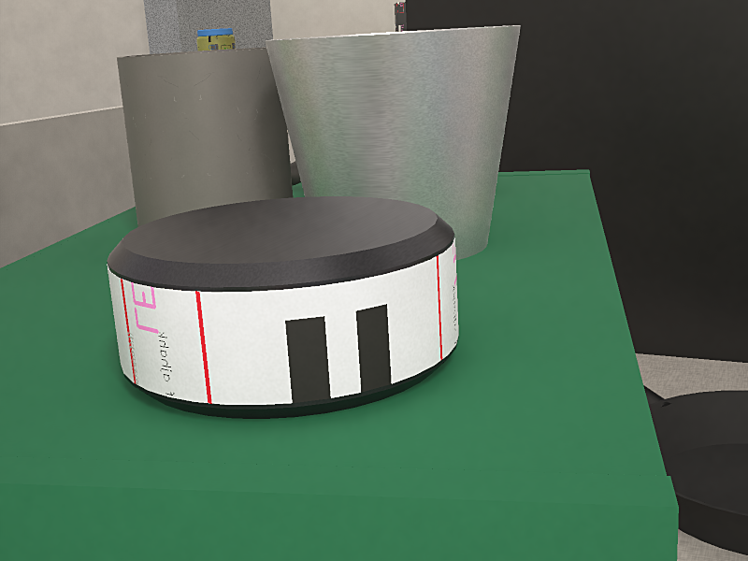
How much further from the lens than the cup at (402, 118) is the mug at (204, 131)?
5.8 centimeters.
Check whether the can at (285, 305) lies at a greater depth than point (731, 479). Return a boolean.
False
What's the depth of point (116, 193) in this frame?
111.1 centimeters.
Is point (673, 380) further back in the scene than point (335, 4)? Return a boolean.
False
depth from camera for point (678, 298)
106.4 centimeters.
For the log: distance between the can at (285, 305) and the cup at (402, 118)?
12.7 centimeters.
